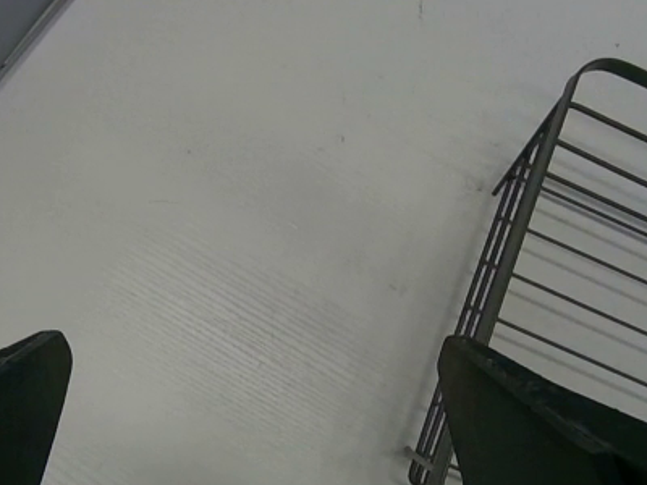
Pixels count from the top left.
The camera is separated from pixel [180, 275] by 14.5 inches.
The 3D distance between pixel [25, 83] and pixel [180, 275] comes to 6.1 inches.
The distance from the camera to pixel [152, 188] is 15.0 inches.
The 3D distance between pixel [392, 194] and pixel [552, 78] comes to 5.9 inches.
